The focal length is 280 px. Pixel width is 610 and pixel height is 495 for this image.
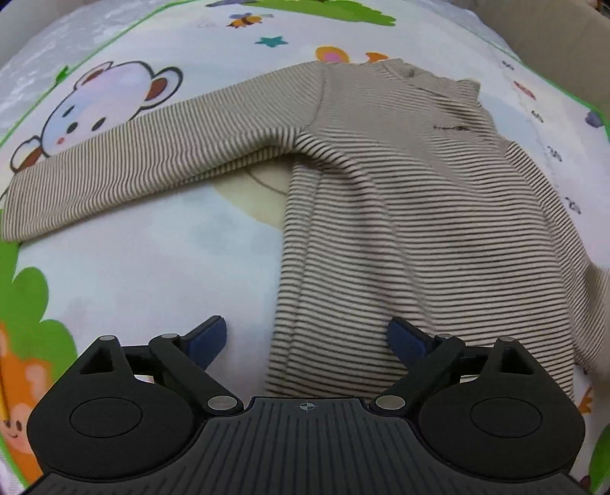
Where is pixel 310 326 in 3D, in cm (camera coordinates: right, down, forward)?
(0.2, 4.1, 15.0)

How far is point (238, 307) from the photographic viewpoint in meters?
0.163

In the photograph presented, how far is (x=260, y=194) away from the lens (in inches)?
7.68

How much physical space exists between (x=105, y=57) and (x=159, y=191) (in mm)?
353

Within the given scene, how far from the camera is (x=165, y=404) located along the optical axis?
56 mm

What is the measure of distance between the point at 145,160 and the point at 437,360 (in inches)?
8.73

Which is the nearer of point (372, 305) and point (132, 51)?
point (372, 305)

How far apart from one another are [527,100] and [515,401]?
542 millimetres

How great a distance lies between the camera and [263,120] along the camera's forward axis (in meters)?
0.197

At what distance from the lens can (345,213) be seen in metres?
0.177

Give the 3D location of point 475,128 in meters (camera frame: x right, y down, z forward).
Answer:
(0.154, -0.113, 0.210)

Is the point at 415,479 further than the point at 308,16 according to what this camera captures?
No

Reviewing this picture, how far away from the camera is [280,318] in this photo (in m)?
0.153

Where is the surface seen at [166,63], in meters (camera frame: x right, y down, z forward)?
(-0.176, -0.236, 0.266)

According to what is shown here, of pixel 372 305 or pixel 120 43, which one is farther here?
pixel 120 43

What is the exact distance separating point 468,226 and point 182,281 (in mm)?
182

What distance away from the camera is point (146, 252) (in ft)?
0.557

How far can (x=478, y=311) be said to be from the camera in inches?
5.61

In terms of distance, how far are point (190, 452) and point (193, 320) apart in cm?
12.1

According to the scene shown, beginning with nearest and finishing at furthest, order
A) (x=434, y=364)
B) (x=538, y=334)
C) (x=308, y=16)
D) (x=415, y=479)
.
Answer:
(x=415, y=479) → (x=434, y=364) → (x=538, y=334) → (x=308, y=16)

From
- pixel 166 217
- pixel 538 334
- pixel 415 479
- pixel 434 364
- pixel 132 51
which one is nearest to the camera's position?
pixel 415 479

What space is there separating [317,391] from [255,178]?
0.149 m

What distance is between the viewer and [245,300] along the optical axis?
165 mm
